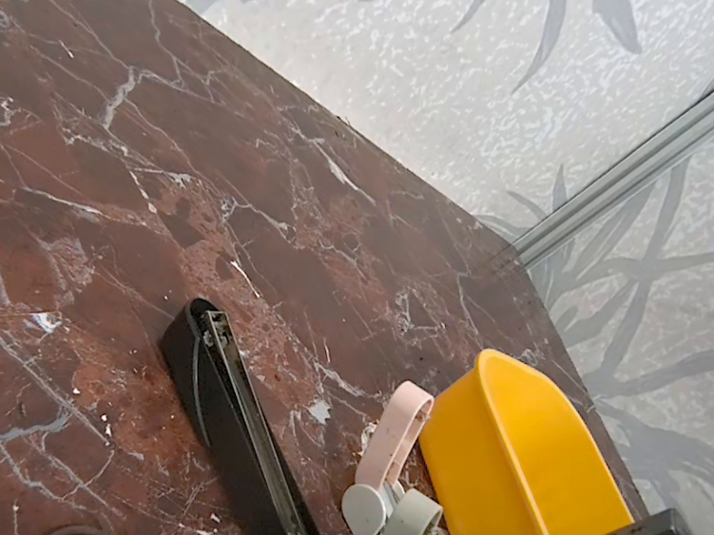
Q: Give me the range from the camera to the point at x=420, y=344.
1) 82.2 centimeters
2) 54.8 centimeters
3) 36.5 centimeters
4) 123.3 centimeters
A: 2
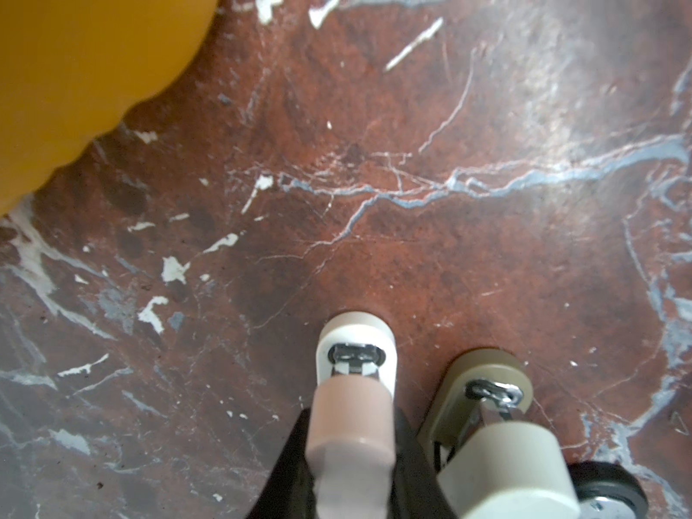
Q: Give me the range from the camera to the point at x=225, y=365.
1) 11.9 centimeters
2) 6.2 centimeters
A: 1
